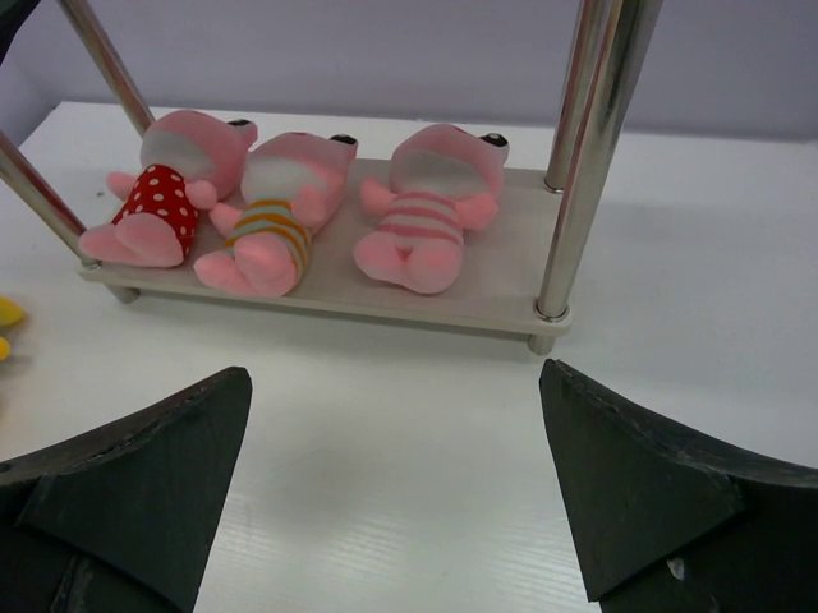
Which way, right or left, should the red dotted shirt near (157, 192) be pushed, as seen from the camera, to bring it to the middle of the picture?

Right

Starting from the middle of the photo, should the arm slide left or right to avoid the red dotted shirt near (157, 192)?

Right

